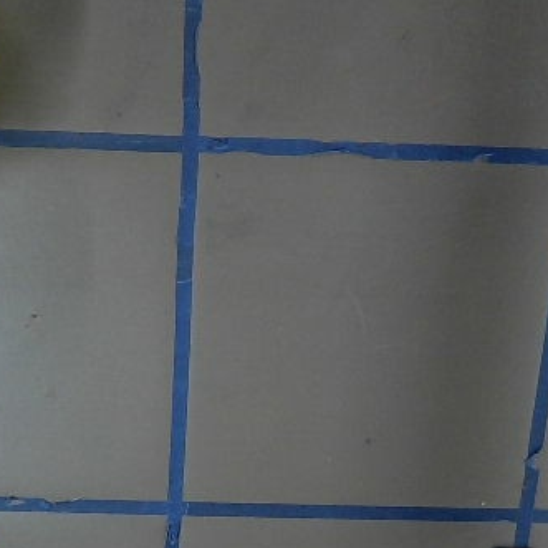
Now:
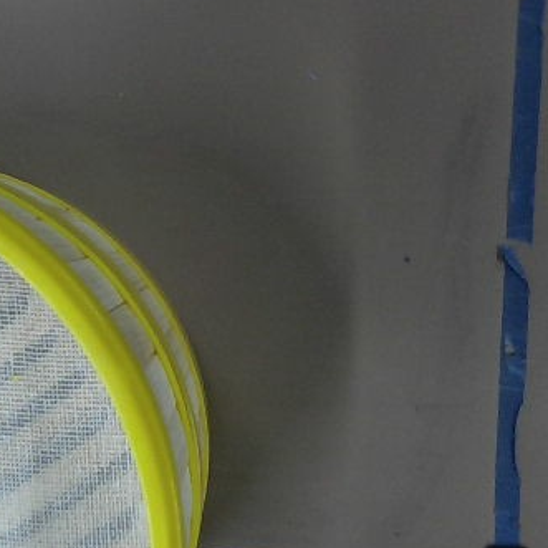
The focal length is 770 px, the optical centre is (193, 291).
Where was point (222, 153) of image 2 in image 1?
out of view
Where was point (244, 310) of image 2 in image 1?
out of view
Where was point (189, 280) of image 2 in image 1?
out of view
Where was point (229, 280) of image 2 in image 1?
out of view
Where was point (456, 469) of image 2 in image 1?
[157, 67]
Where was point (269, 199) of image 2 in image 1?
out of view
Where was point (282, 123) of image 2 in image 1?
out of view
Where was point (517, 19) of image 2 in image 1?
out of view
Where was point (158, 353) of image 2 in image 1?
out of view
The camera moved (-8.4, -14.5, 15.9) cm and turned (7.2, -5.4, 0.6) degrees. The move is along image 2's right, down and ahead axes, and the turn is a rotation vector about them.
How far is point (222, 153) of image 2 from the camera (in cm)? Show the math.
In image 1: out of view, so can't triangulate
Depth by eye ≈ 30.3 cm
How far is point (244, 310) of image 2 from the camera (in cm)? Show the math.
In image 1: out of view, so can't triangulate
Depth by eye ≈ 30.7 cm
